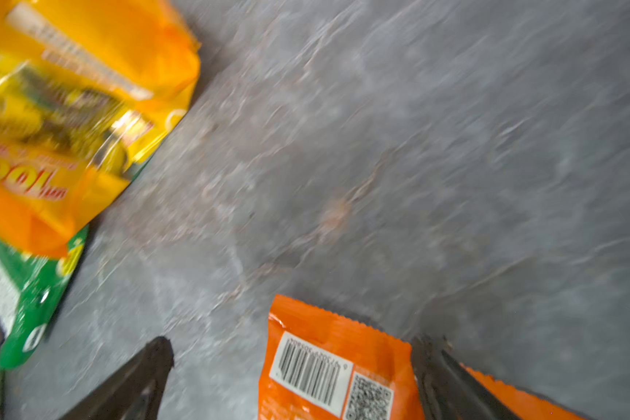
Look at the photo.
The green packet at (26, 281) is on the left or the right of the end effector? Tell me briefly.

From what I can see, left.

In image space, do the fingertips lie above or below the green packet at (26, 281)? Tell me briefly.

The fingertips appear below the green packet at (26, 281) in the frame.

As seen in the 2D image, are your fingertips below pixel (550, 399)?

No.

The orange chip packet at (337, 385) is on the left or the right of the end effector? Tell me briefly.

From what I can see, right.

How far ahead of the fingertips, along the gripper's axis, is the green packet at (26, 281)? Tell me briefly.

Approximately 9.0 centimeters.

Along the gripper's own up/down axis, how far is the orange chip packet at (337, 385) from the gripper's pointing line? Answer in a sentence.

Move 1.1 centimeters down.

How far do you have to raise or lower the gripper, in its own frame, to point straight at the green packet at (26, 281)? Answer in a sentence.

You'd move 4.6 centimeters down.

